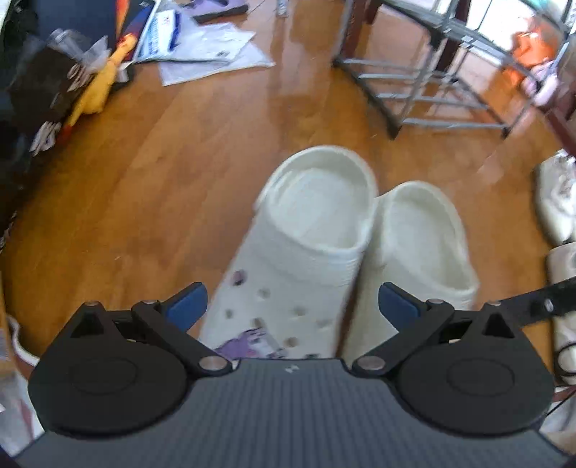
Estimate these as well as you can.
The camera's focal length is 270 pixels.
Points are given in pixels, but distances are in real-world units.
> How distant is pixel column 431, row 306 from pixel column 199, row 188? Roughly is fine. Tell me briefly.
About 28 centimetres apart.
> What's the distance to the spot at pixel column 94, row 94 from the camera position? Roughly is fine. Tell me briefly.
32 centimetres or so.
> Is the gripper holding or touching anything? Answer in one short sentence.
The black gripper fingers are open around the front of the pale slippers and don't appear to be holding them.
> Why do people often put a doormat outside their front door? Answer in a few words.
To wipe dirt off shoes
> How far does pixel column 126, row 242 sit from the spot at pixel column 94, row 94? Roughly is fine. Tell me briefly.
That's roughly 29 centimetres.
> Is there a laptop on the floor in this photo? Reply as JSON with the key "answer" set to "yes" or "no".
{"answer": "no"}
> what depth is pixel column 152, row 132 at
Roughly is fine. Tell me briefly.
It's about 34 centimetres away.
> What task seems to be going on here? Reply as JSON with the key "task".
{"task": "picking up or tidying footwear from the floor"}
